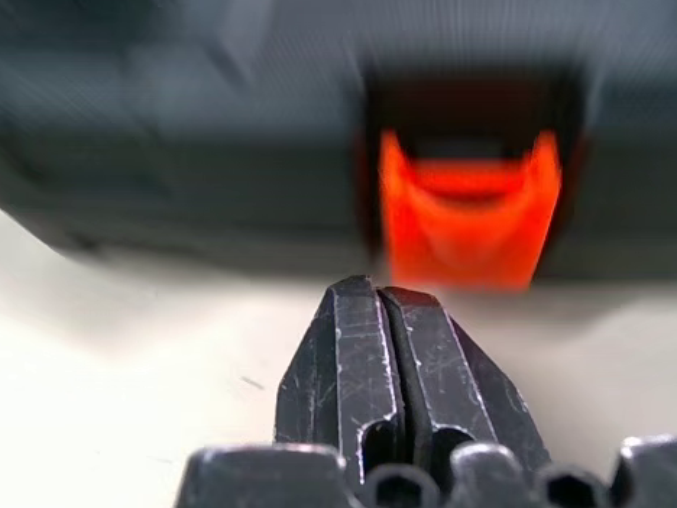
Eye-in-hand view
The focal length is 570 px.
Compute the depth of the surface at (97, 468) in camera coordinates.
approximately 11.5 centimeters
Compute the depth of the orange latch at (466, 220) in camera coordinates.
approximately 8.8 centimeters
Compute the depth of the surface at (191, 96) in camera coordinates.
approximately 9.6 centimeters
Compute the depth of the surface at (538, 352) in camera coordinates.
approximately 10.7 centimeters
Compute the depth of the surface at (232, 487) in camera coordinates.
approximately 4.9 centimeters
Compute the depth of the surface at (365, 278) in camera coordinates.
approximately 9.5 centimeters
